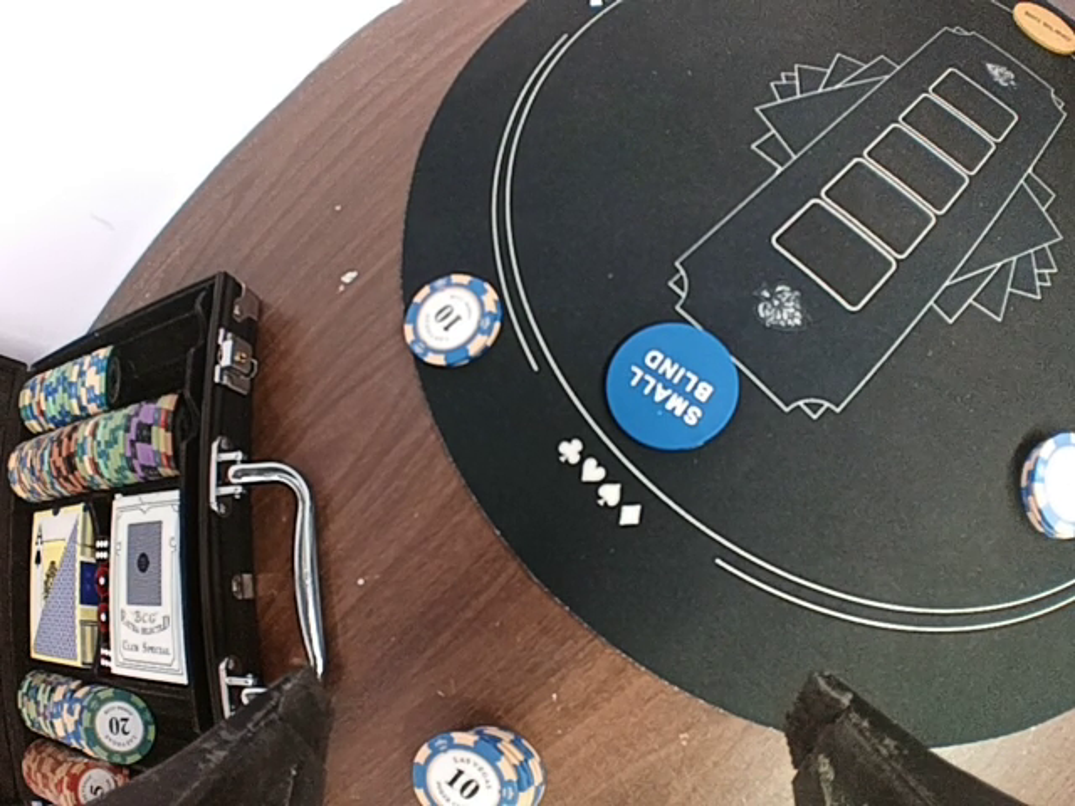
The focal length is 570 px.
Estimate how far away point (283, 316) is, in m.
0.261
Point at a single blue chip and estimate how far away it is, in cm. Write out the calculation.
Pixel: (452, 319)
Endpoints: (405, 320), (503, 320)
Apparent size = 503 - 405 = 98 px
Actual size ≈ 4.1 cm
Distance from the camera = focal length * actual size / apparent size = 570 * 4.1 / 98 = 23.8 cm
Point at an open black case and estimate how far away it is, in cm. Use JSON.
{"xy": [135, 554], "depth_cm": 21.6}
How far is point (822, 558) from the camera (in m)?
0.179
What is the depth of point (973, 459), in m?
0.173
